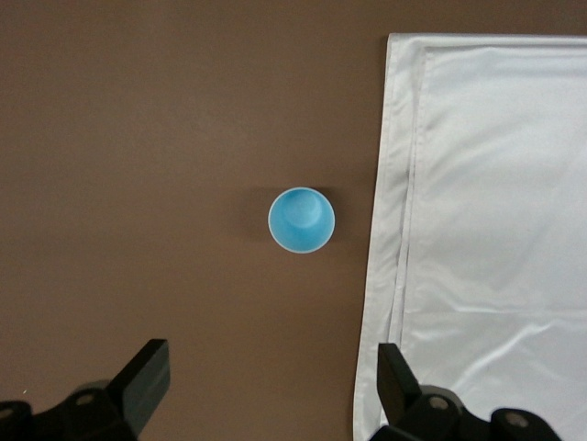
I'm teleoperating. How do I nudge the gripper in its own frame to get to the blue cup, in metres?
Right: 0.016 m; up: 0.041 m; forward: 0.325 m

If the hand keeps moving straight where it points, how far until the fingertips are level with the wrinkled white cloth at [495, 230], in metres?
Approximately 0.327 m

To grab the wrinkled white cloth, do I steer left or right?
Right

